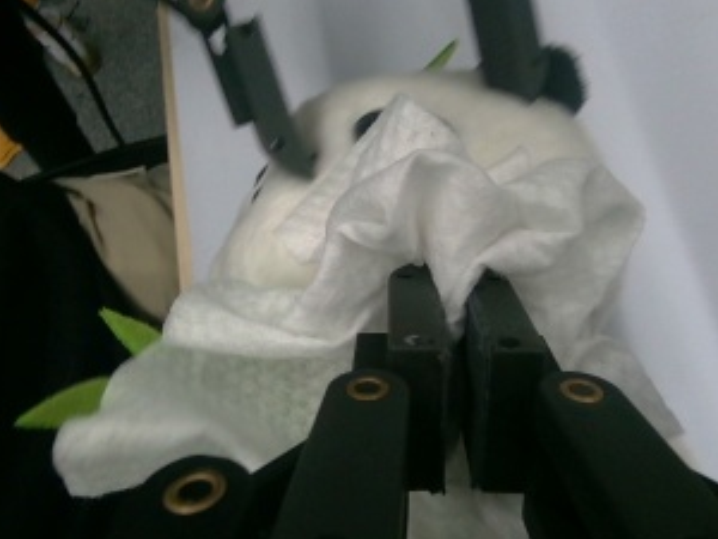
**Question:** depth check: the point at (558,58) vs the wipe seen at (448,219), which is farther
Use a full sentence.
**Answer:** Between the point at (558,58) and the wipe seen at (448,219), the more distant from the lens is the point at (558,58).

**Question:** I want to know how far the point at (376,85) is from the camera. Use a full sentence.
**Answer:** The point at (376,85) appears at a camera distance of 16.0 cm.

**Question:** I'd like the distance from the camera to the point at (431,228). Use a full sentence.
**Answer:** Measured from the camera, the point at (431,228) is 10.0 cm away.

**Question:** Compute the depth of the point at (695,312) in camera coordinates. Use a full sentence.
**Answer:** In camera coordinates, the point at (695,312) has a depth of 21.8 cm.

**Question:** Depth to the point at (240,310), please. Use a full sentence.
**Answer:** Relative to the camera, the point at (240,310) sits at a depth of 11.7 cm.

